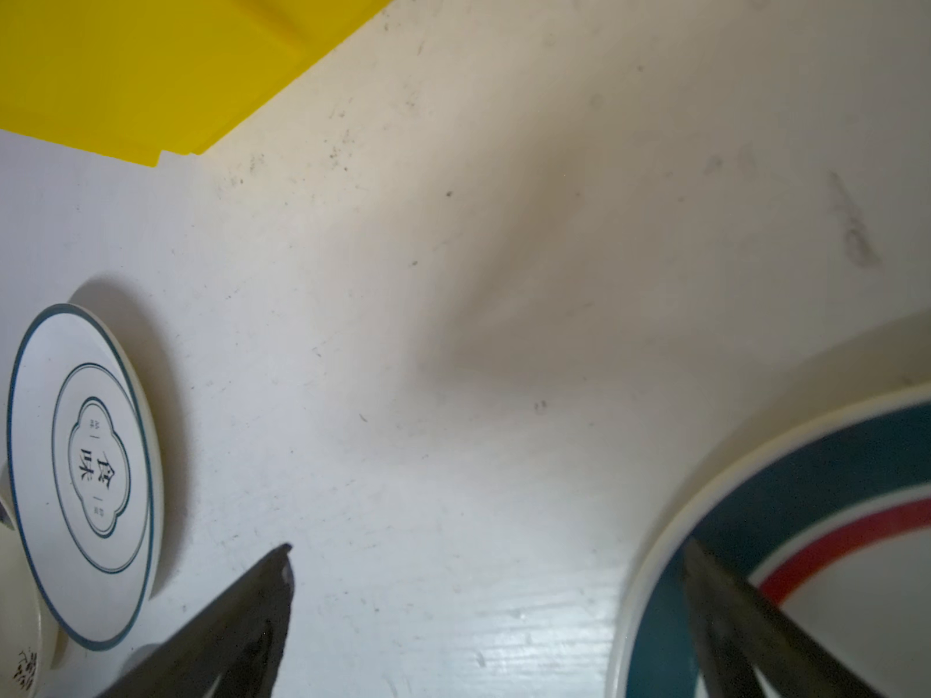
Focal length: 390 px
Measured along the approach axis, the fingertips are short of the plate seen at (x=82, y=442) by 13.2 cm.
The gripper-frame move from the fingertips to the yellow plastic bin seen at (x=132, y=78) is 12.7 cm to the left, 10.4 cm up and 10.6 cm forward.
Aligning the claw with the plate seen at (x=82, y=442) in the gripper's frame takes 25.1 cm to the left and 7.4 cm down.
